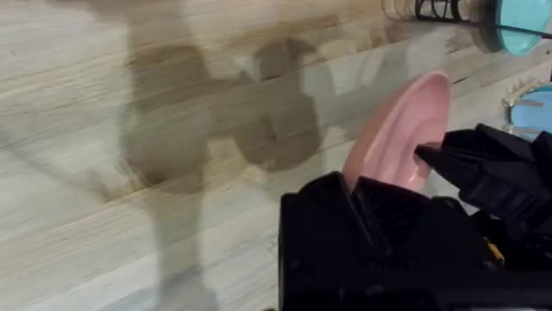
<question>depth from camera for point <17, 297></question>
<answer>36.6 cm.</answer>
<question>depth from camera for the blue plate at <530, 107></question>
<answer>67.9 cm.</answer>
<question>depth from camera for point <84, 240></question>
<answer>38.2 cm.</answer>
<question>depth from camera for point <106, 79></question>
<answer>34.4 cm.</answer>
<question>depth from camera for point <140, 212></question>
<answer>40.3 cm.</answer>
